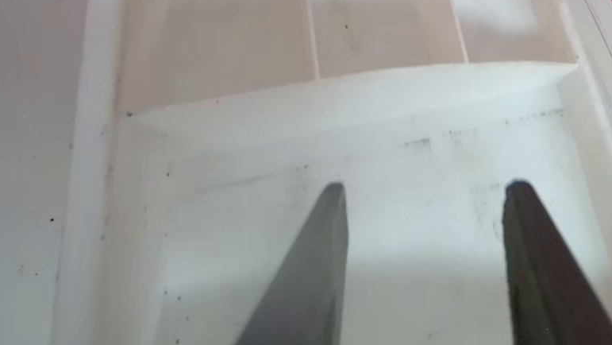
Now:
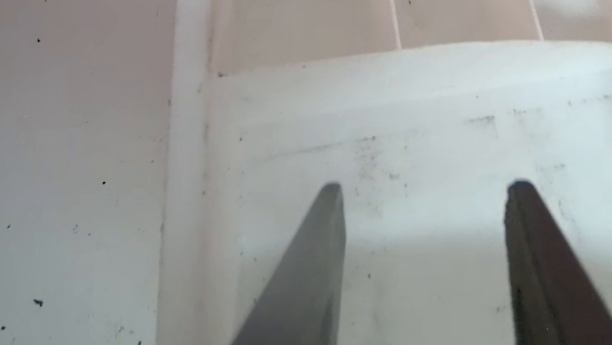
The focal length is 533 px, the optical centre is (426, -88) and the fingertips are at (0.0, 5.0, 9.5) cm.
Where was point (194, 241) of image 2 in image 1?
[91, 288]
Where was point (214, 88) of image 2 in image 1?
[121, 129]
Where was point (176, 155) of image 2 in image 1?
[73, 201]
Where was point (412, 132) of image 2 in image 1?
[346, 158]
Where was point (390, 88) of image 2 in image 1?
[319, 117]
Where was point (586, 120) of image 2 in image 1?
[522, 138]
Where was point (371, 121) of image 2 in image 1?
[304, 149]
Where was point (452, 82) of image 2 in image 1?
[384, 107]
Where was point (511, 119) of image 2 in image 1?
[447, 141]
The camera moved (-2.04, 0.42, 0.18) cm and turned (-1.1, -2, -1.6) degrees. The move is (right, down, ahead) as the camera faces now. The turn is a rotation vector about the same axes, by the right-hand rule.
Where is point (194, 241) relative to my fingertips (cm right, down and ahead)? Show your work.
Same point in image 1: (91, 288)
Lens distortion: small
Without the rotation = (91, 288) rotated by (1.1, 2, 1.6) degrees = (111, 256)
Shift in x = 111 − 194 = -83 px
Pixels from centre = 111 − 426 = -315 px
Depth = (focal length × move right − pixels from centre × move ahead) / shift = (533 × (-2.04) − (-315) × 0.18) / (-83) = (-1087.32 − (-56.7)) / (-83) = -1030.62 / (-83) = 12.4 cm
Right of the camera ≈ -5.4 cm
Down from the camera ≈ 7.2 cm
From the fingertips = (right, down, depth) − fingertips = (-5.4, 7.2, 12.4) − (0.0, 5.0, 9.5) = (-5.4, 2.2, 2.9) cm
Between the fingers? no
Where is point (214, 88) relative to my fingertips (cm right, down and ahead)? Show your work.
Same point in image 1: (121, 129)
Lens distortion: small
Without the rotation = (121, 129) rotated by (1.1, 2, 1.6) degrees = (142, 105)
Shift in x = 142 − 214 = -72 px
Pixels from centre = 142 − 426 = -284 px
Depth = (focal length × move right − pixels from centre × move ahead) / shift = (533 × (-2.04) − (-284) × 0.18) / (-72) = (-1087.32 − (-51.12)) / (-72) = -1036.2 / (-72) = 14.4 cm
Right of the camera ≈ -5.7 cm
Down from the camera ≈ 4.5 cm
From the fingertips = (right, down, depth) − fingertips = (-5.7, 4.5, 14.4) − (0.0, 5.0, 9.5) = (-5.7, -0.5, 4.9) cm
Between the fingers? no
